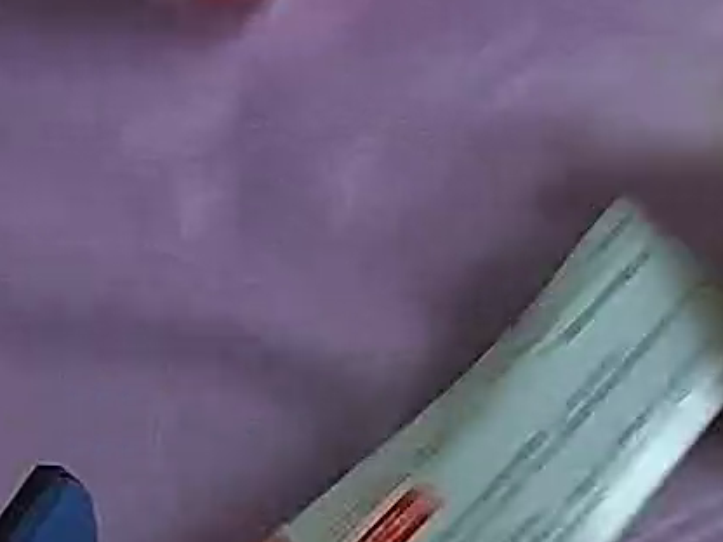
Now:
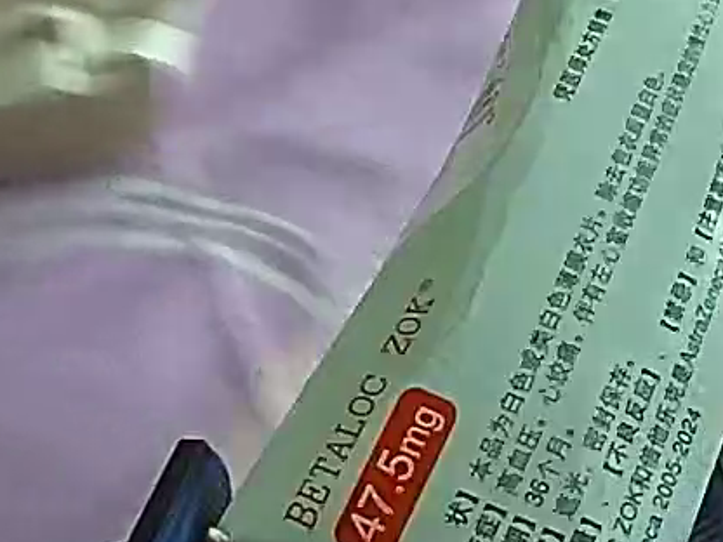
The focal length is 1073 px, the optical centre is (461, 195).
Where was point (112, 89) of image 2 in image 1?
out of view
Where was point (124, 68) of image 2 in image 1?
out of view
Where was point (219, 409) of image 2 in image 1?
out of view
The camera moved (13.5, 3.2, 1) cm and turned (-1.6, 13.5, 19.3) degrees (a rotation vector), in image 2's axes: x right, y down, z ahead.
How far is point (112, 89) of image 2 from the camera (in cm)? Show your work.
Match in image 1: out of view, so can't triangulate
Depth ≈ 20.6 cm
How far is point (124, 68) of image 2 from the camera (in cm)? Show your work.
Match in image 1: out of view, so can't triangulate
Depth ≈ 20.7 cm
